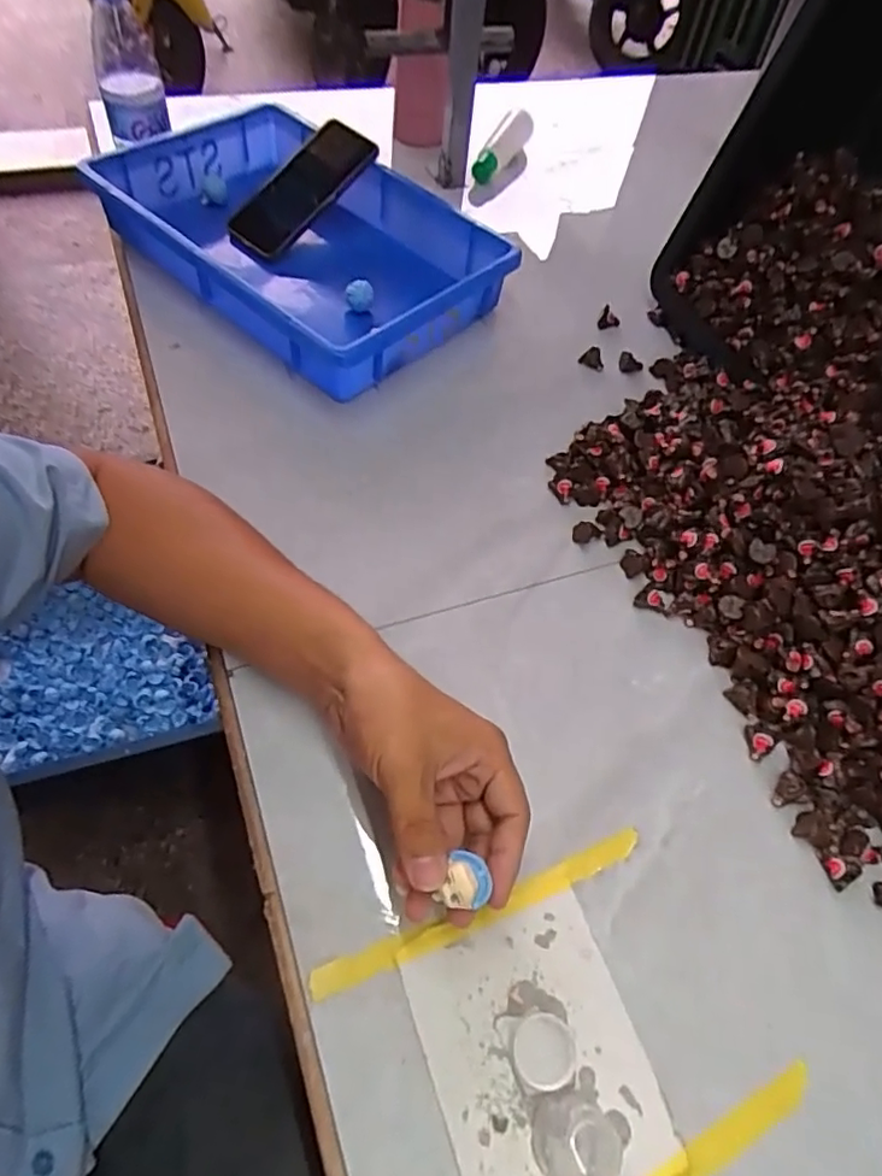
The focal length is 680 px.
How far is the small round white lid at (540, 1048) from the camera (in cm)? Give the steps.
Opposite edges: (543, 1011), (543, 1094)
Physical size ≈ 4.2 cm
Apparent size = 1094 - 1011 = 83 px
Depth = focal length * physical size / apparent size = 680 * 4.2 / 83 = 34.4 cm
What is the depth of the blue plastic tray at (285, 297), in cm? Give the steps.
Opposite edges: (82, 166), (519, 263)
Physical size ≈ 44.2 cm
Apparent size = sqrt((519 - 82)^2 + (263 - 166)^2) = 448 px
Depth = focal length * physical size / apparent size = 680 * 44.2 / 448 = 67.1 cm
